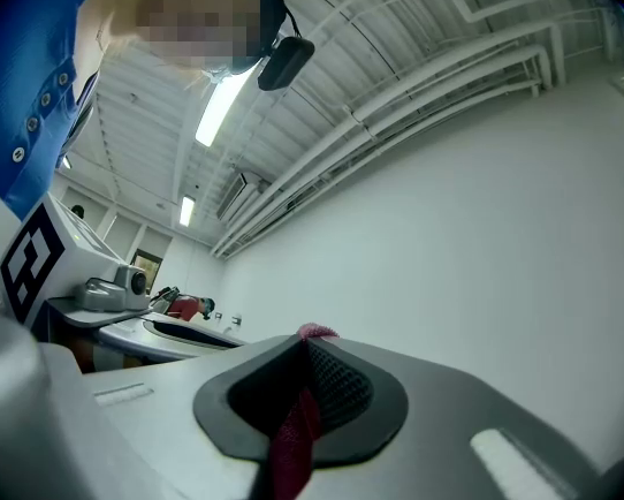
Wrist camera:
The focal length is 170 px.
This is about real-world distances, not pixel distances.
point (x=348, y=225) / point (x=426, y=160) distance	0.84 metres
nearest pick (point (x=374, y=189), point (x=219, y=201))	point (x=374, y=189)
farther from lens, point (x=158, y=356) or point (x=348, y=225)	point (x=348, y=225)
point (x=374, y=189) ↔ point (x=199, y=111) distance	1.86 metres
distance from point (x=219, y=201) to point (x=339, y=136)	2.35 metres
